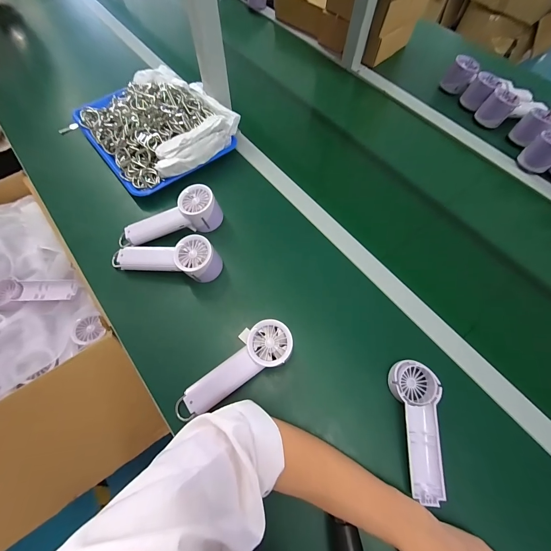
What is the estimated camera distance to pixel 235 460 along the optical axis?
0.864 feet

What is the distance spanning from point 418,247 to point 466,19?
8.047 ft

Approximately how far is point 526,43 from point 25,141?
2723 millimetres

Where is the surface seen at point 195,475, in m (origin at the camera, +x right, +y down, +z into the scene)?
(-0.066, 0.164, 0.219)

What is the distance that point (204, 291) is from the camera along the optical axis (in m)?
0.474

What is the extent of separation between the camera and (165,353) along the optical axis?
1.429 feet

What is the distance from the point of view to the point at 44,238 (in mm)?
544

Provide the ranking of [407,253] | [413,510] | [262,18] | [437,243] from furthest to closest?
[262,18] > [407,253] > [437,243] > [413,510]

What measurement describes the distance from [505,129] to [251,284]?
727 millimetres

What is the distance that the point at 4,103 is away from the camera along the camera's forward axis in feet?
2.281

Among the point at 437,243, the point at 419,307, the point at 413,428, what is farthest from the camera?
the point at 437,243

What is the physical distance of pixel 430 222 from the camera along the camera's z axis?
1.830ft

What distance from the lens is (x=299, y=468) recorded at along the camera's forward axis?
323mm

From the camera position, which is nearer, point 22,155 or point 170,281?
point 170,281

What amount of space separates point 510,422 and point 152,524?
1.636ft

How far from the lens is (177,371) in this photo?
422mm

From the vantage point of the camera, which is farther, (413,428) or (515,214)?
(515,214)

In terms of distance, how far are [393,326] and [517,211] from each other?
17.16 inches

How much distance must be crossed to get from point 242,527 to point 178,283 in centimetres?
35.4

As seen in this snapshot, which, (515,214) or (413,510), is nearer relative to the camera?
(413,510)

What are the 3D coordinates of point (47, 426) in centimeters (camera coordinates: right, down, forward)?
(-34.5, 22.9, 40.4)

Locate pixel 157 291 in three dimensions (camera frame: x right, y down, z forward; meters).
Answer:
(-0.209, 0.029, 0.474)

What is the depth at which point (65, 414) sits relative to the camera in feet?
1.355
